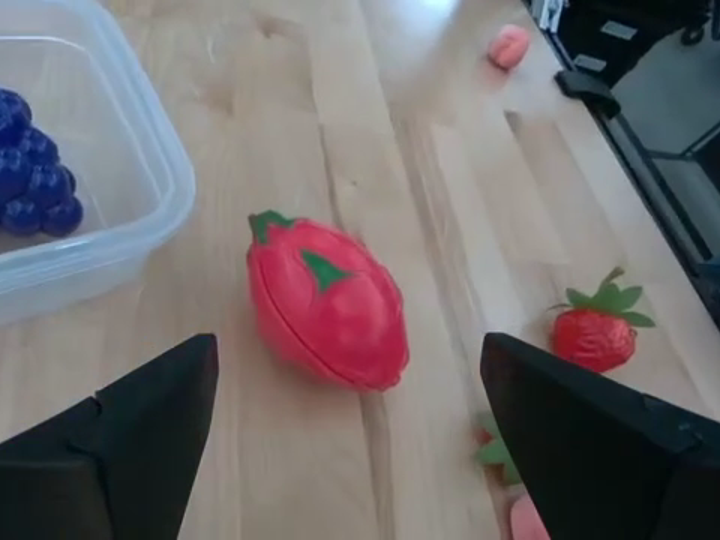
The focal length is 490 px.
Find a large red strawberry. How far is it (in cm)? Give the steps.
Location: (594, 329)
Edges: (552, 345), (632, 310)
Apparent span = √((632 − 552)² + (345 − 310)²) = 87 px
Real span ≈ 3.9 cm
Distance from the camera = focal length × real span / apparent span = 490 × 3.9 / 87 = 22.0 cm
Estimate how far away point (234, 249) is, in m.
0.209
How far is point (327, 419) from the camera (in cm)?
18.1
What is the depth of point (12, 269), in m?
0.123
